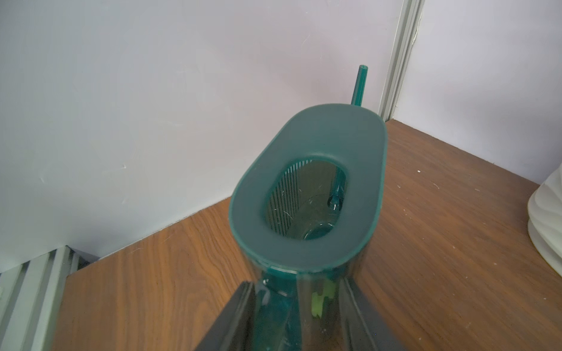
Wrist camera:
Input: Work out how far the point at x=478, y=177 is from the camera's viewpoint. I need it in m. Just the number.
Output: 0.354
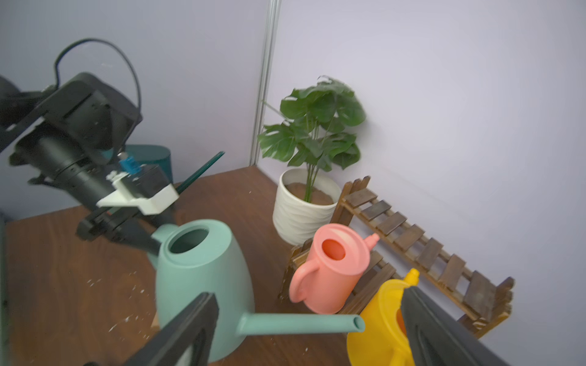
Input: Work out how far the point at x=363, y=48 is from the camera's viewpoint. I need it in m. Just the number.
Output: 0.562
